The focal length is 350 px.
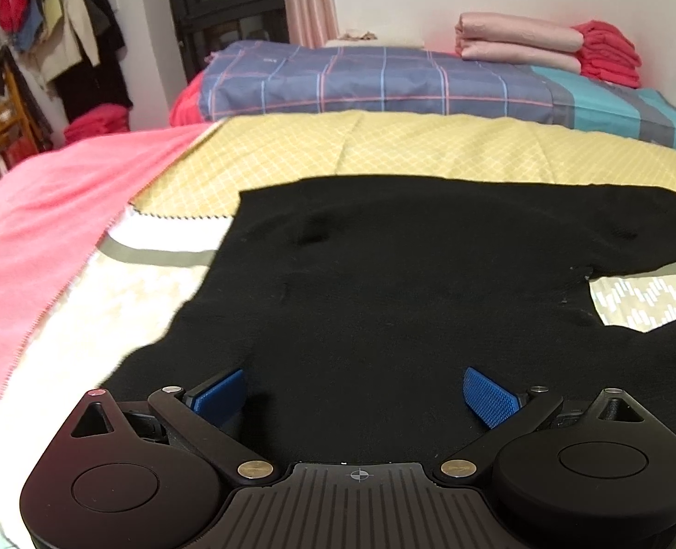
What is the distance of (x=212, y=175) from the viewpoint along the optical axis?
1.267ft

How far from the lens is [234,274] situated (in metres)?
0.255

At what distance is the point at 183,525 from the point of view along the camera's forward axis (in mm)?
41

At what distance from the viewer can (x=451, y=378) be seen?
15.6cm

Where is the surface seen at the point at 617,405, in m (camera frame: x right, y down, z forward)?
(0.085, 0.040, 0.074)

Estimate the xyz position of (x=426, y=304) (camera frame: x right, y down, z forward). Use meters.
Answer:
(0.054, 0.019, 0.207)

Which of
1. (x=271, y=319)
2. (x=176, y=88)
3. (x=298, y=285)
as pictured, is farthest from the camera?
(x=176, y=88)

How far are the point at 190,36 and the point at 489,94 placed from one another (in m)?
1.730

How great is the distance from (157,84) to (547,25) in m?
1.887

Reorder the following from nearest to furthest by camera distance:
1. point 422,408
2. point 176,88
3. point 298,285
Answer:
point 422,408, point 298,285, point 176,88

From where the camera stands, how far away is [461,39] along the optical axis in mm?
1028

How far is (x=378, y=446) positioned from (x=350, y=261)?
0.144 m

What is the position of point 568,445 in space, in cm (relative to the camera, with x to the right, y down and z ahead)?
(4.9, 3.6, 5.5)

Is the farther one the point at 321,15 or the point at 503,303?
the point at 321,15

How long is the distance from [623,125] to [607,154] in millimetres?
624

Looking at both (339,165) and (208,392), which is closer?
(208,392)

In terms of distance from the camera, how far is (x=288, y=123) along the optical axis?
1.535 feet

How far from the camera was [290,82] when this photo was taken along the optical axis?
0.853 meters

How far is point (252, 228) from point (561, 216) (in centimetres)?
27.8

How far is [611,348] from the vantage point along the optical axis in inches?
5.58

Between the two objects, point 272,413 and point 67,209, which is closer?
point 272,413

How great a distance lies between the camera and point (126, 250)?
0.307 metres

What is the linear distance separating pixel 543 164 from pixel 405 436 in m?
0.356
